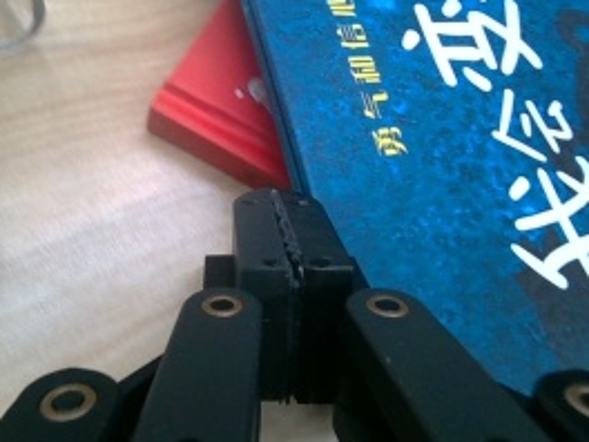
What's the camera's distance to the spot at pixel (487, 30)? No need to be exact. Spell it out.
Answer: One hundred thirty-nine millimetres.
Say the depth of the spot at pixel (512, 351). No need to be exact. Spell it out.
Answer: Ninety-eight millimetres.
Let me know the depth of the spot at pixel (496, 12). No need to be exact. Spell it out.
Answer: One hundred forty-three millimetres.
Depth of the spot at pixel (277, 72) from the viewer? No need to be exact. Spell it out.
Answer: One hundred four millimetres.
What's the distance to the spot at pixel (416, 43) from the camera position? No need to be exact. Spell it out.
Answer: One hundred nineteen millimetres.
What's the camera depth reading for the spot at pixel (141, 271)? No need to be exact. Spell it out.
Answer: One hundred nine millimetres.
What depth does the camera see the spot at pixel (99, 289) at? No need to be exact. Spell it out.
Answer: One hundred four millimetres.
